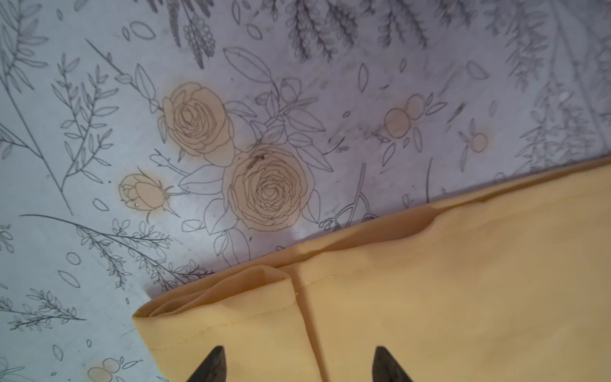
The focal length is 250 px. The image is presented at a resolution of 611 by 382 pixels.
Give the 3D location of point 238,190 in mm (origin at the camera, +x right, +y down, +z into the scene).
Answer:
(-32, 0, 118)

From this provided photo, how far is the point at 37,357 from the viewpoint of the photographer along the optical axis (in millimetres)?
126

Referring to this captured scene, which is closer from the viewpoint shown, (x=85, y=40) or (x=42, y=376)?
(x=85, y=40)

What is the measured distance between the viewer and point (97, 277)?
0.392 feet

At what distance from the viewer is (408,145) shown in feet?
0.399

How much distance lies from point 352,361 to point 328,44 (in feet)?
0.513

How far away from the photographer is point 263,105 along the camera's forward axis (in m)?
0.111

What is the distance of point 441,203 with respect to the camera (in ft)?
0.423

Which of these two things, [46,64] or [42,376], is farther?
[42,376]

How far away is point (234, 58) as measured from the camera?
4.17 inches

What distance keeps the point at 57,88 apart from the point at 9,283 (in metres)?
0.093

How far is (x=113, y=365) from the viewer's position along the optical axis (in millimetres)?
132

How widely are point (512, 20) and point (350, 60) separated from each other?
0.229ft

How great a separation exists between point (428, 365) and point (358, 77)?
0.160 m

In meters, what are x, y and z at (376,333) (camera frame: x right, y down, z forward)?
(0.041, 0.078, 0.141)

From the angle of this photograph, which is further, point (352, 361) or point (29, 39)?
point (352, 361)

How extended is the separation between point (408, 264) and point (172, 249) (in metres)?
0.122

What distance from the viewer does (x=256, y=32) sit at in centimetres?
10.5

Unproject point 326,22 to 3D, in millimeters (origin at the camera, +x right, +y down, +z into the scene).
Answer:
(8, -62, 107)

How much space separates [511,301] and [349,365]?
0.333ft

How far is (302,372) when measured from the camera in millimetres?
136
